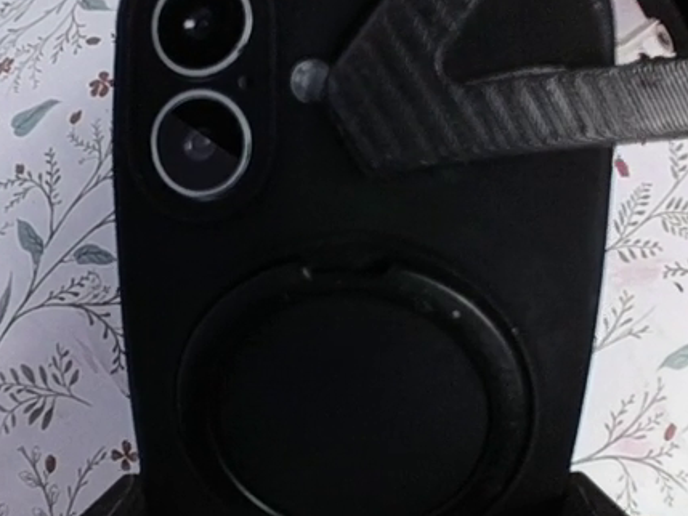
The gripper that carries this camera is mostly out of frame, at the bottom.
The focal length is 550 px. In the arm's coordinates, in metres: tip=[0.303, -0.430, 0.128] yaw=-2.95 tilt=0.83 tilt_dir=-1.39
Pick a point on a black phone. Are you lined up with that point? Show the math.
Black phone: at (360, 346)
Spot straight below the gripper: (351, 508)
Offset right in the image ~ 0.001 m
Offset up in the image ~ 0.027 m
Image right, in the arm's axes = (cos(yaw), sin(yaw)) = (cos(-2.95), sin(-2.95)) = (-0.982, -0.190)
Image up, in the arm's axes = (-sin(yaw), cos(yaw)) = (0.190, -0.982)
Move = offset right * image right + offset up * image up = 0.001 * (-0.982, -0.190) + 0.027 * (0.190, -0.982) = (0.004, -0.027) m
Target = tip + move = (0.303, -0.430) + (0.004, -0.027) = (0.307, -0.457) m
Distance to move = sqrt(0.004**2 + (-0.027)**2) = 0.027 m
Lined up (within 0.02 m)? 0.027 >= 0.02, so no
